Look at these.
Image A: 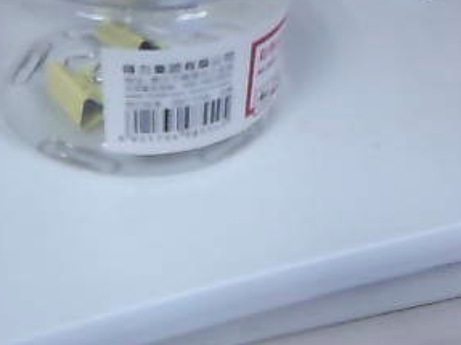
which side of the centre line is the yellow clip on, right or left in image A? Left.
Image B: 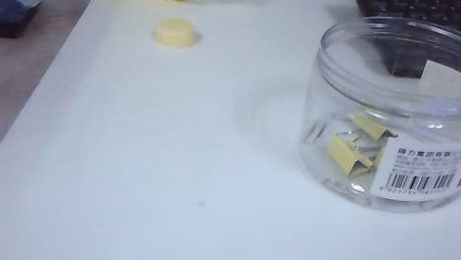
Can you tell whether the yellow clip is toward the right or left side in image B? Right.
